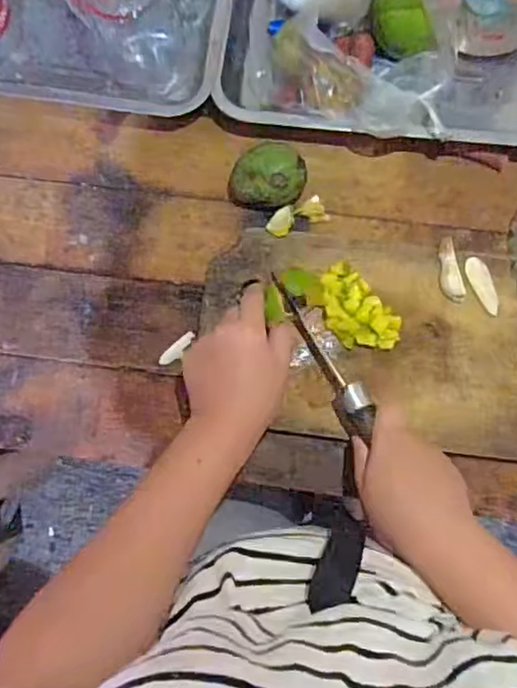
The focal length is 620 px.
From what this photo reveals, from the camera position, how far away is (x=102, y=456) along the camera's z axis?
565mm

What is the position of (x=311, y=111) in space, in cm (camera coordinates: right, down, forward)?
(4.6, -20.4, 52.7)

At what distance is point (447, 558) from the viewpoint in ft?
1.316

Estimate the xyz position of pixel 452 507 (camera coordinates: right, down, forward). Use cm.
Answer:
(13.0, 10.8, 41.9)

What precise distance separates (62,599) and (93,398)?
24.6cm

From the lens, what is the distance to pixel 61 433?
0.568m

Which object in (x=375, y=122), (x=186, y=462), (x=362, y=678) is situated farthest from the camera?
(x=375, y=122)

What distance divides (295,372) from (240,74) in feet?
0.977

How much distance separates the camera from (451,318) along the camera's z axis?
54.6 centimetres

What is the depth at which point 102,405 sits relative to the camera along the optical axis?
0.575m

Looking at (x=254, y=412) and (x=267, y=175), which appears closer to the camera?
(x=254, y=412)

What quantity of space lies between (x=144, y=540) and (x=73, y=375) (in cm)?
23.1

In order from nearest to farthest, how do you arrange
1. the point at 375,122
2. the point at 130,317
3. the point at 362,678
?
the point at 362,678 < the point at 375,122 < the point at 130,317

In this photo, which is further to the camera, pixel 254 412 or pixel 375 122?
pixel 375 122

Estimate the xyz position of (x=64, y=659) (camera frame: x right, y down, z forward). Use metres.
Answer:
(-0.100, 0.161, 0.329)

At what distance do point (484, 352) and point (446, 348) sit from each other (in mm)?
32

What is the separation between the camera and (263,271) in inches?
22.11

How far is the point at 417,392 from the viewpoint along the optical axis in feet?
1.769

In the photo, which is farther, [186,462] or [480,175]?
[480,175]

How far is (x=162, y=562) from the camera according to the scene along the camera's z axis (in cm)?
39.9

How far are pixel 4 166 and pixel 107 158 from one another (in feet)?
0.348

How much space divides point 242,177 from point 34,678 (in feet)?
1.328

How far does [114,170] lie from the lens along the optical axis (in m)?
0.602
